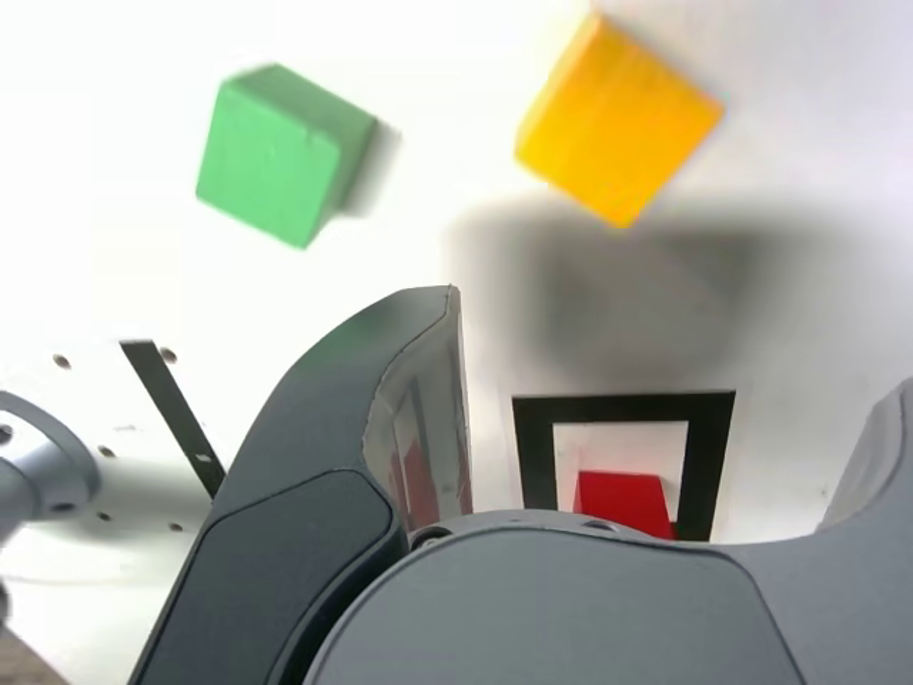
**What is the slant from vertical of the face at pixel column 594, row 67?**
Around 87 degrees

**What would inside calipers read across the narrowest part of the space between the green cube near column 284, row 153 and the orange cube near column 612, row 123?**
Around 2 inches

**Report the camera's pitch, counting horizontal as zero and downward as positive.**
Around 54 degrees

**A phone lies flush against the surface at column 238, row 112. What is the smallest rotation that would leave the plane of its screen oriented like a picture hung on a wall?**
Around 88 degrees

